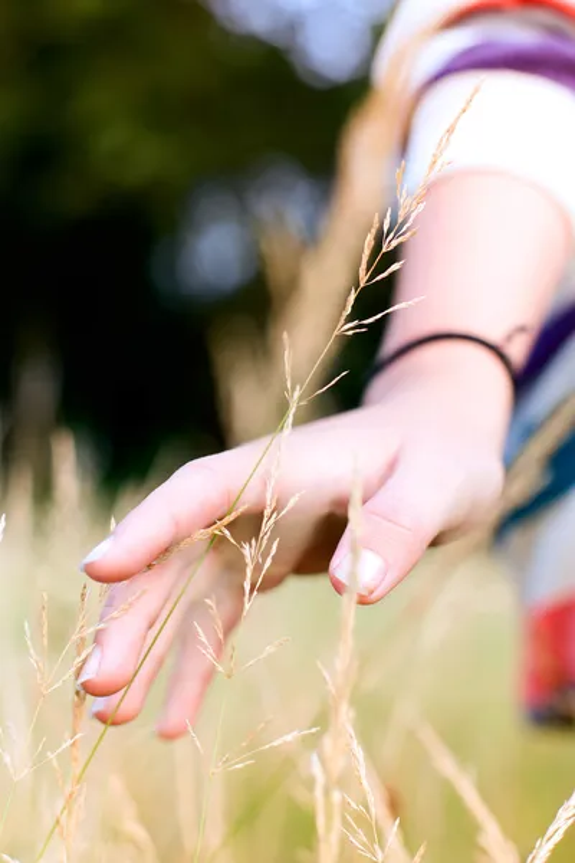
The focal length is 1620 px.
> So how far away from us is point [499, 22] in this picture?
About 73.3 cm
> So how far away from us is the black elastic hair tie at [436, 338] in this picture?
About 64.4 cm
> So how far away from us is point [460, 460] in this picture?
About 58.1 cm
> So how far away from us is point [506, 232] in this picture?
About 67.0 cm
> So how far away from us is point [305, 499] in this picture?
About 56.9 cm
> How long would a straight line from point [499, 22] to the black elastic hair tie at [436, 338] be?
About 17.7 cm
